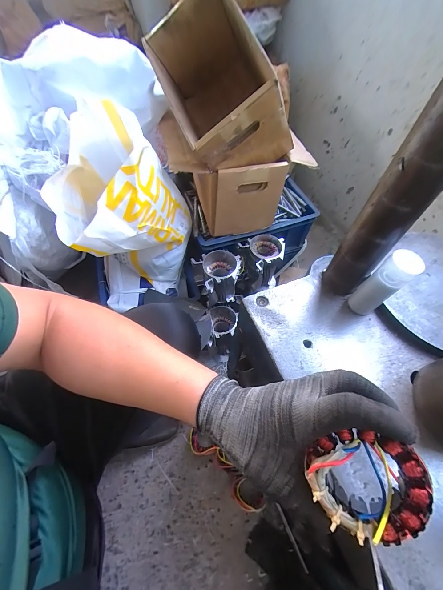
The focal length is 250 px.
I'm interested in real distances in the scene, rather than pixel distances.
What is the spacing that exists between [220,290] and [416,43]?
941 mm

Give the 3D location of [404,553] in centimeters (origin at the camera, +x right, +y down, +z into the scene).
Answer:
(19.8, 28.0, 27.5)

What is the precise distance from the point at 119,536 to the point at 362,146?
4.772ft

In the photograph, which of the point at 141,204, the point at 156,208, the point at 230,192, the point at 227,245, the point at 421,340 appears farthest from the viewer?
the point at 227,245

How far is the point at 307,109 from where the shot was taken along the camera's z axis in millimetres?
1131

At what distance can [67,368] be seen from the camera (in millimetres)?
300

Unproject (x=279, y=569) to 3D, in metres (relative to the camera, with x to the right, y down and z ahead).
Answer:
(0.130, 0.618, 0.573)

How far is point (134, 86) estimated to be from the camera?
0.639 meters

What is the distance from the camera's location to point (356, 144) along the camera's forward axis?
100.8 cm

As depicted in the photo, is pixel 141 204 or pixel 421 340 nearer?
pixel 421 340

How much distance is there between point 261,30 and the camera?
41.41 inches

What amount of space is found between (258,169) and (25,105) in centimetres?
57.0

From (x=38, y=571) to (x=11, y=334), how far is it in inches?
9.49

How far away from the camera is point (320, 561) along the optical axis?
1.480 feet

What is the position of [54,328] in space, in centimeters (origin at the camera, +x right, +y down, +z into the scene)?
(-18.9, 3.8, 28.8)

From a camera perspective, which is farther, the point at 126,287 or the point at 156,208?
the point at 126,287

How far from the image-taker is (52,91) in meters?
0.612

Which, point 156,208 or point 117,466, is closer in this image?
point 156,208

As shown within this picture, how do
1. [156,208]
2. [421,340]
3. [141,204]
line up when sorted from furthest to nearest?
[156,208] → [141,204] → [421,340]

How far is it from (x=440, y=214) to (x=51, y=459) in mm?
1123

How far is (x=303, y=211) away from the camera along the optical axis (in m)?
0.841

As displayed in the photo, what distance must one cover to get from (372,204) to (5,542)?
524mm

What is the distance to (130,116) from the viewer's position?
1.519 feet
